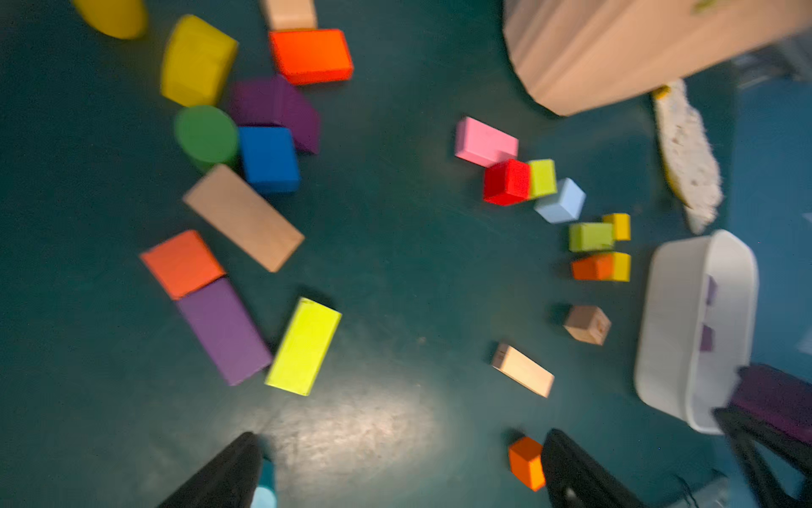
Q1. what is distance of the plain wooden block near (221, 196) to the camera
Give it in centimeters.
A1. approximately 16.5 cm

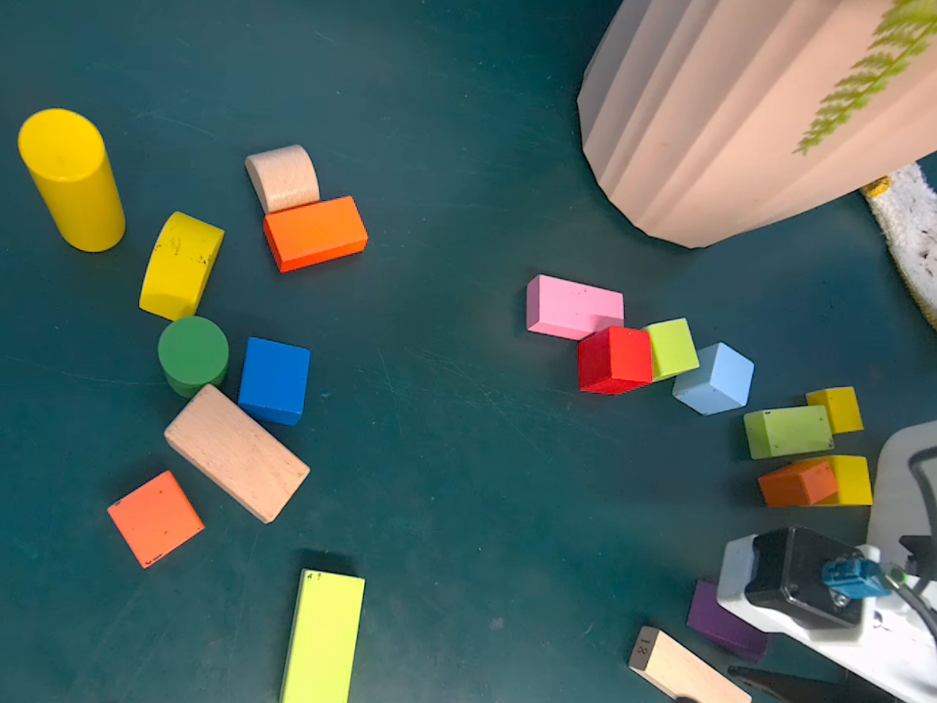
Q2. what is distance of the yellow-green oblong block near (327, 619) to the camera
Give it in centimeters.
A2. approximately 24.9 cm

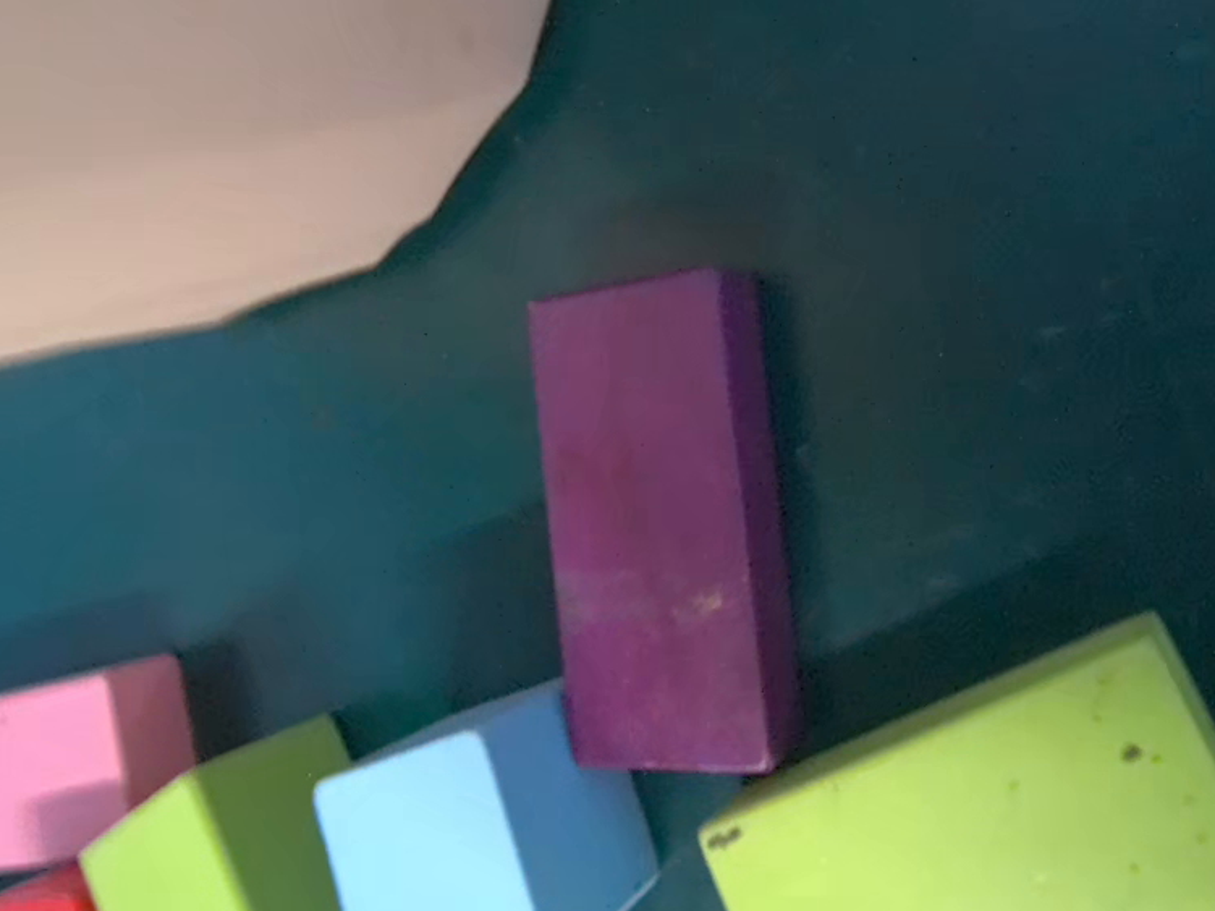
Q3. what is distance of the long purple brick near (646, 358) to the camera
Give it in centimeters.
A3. approximately 13.8 cm

